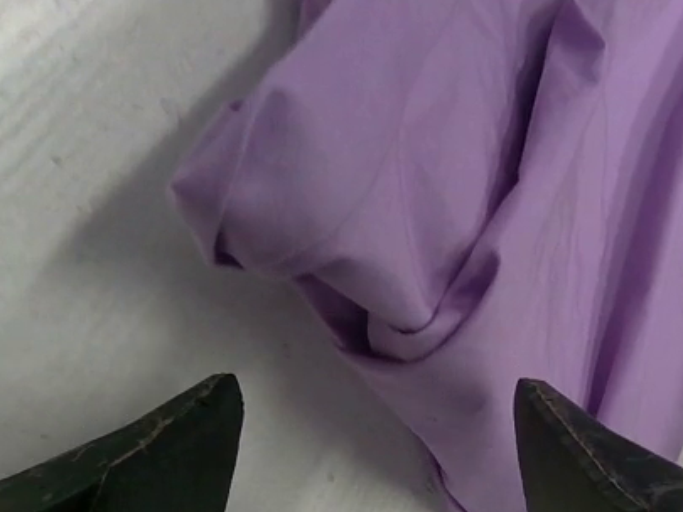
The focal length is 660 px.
Need the camera-distance difference: the point at 675,411 minus the point at 123,389.
(1) 21 cm (2) 5 cm (3) 10 cm
Answer:
(3)
If I drew a straight line from the point at 500,352 to the point at 557,14, how long would it be?
(1) 29 cm (2) 19 cm (3) 12 cm (4) 45 cm
Answer:
(3)
Answer this for the image: the point at 557,14 closer to the camera than the point at 96,63?
(1) Yes (2) No
Answer:
(2)
Roughly how far is the point at 518,393 from the point at 675,411 in the actual scene?
(1) 28 cm (2) 17 cm
Answer:
(2)
